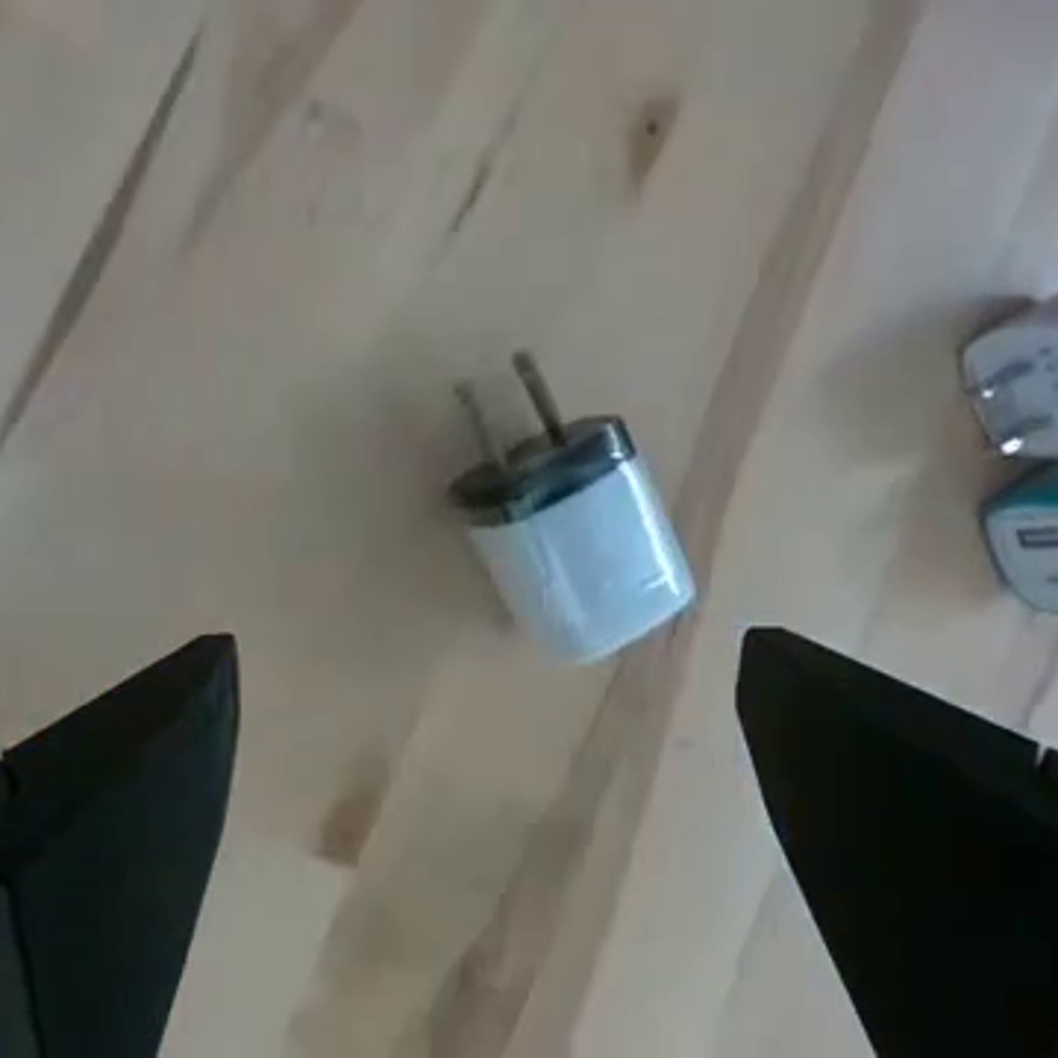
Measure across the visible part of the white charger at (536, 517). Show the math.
True span ≈ 3.1 cm
Edge pixels: (476, 550), (642, 462)
Apparent span = √((642 - 476)² + (550 - 462)²) = 188 px
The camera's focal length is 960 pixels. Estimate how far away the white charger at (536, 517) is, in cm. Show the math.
Distance = focal length × true span / apparent span = 960 × 3.1 / 188 = 15.8 cm
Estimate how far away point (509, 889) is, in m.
0.18
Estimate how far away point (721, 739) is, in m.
0.20
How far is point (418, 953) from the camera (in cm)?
17.9
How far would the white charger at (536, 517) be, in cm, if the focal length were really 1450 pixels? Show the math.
Distance = focal length × true span / apparent span = 1450 × 3.1 / 188 = 23.9 cm
